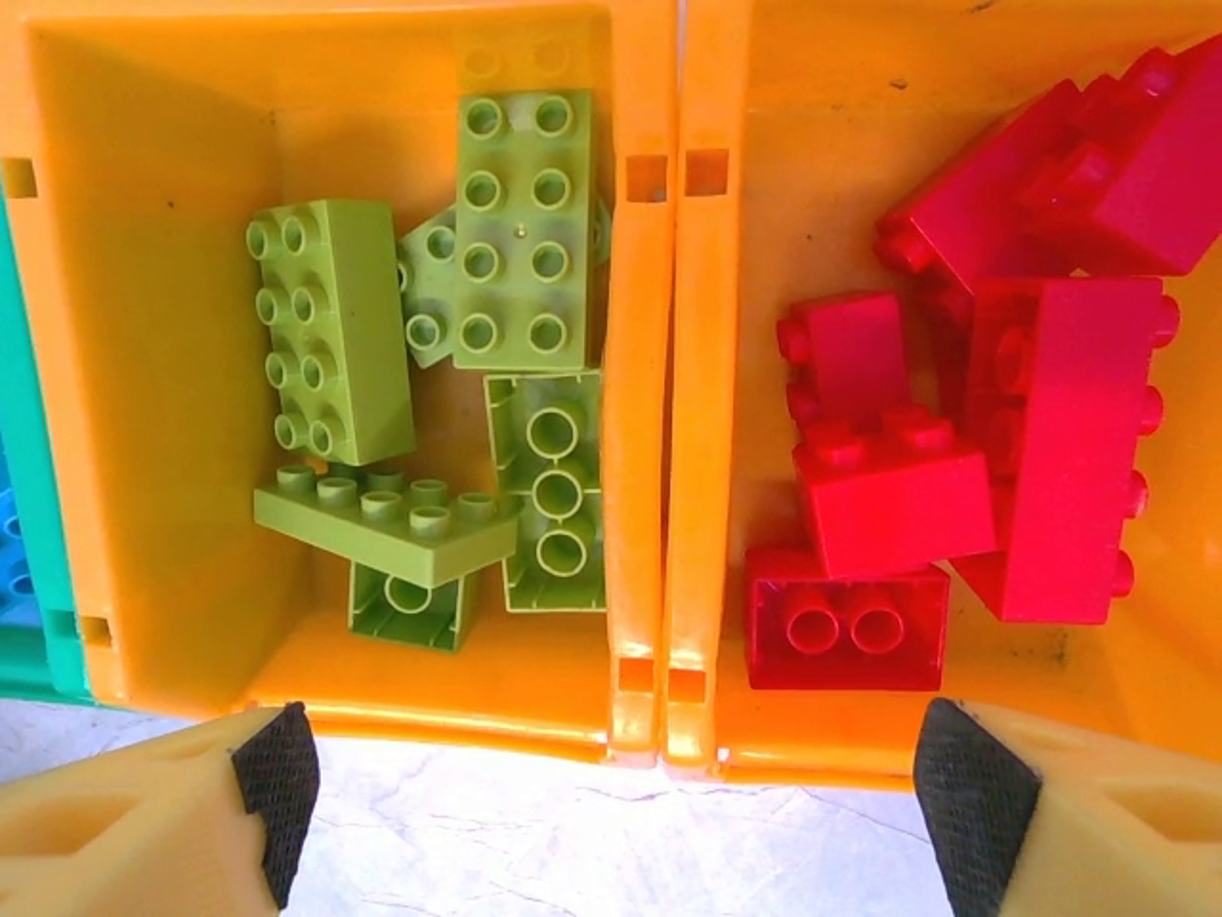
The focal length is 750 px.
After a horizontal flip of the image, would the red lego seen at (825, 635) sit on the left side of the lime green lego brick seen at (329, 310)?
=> yes
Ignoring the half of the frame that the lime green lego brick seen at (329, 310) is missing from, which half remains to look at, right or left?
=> left
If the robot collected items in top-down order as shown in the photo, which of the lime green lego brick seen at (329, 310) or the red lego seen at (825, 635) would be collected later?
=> the red lego
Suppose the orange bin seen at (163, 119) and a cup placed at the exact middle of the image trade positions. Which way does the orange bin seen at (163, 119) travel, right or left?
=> right
